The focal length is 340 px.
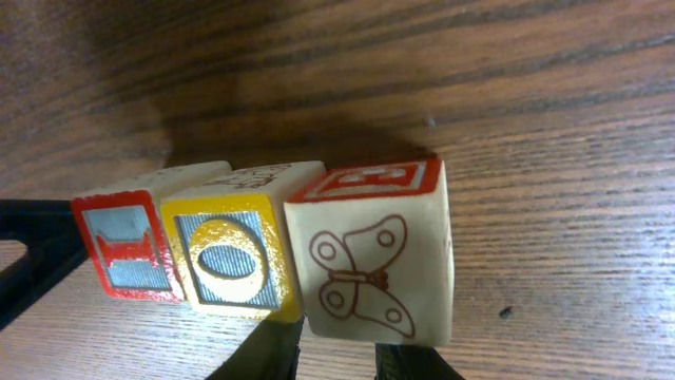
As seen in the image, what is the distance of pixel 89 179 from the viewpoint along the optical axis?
12.9cm

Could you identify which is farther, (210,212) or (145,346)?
(145,346)

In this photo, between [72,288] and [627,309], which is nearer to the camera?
[627,309]

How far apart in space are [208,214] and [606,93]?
0.284 feet

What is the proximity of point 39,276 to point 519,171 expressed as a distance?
4.70 inches

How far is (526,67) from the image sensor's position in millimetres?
72

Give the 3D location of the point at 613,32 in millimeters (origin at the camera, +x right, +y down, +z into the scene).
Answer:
(54, -31, 66)

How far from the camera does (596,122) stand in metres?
0.071

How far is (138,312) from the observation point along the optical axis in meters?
0.143

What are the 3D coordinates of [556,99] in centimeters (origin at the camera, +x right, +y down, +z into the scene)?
(4.7, -1.9, 7.2)

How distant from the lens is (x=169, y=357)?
145 mm

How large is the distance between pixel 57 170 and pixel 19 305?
0.234 feet

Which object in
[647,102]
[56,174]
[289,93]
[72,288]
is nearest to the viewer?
[647,102]

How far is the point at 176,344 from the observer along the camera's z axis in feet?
0.461

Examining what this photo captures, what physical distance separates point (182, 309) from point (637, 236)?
14.3 cm

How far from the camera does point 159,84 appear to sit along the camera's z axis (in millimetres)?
105

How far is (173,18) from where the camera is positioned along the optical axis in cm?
9.7
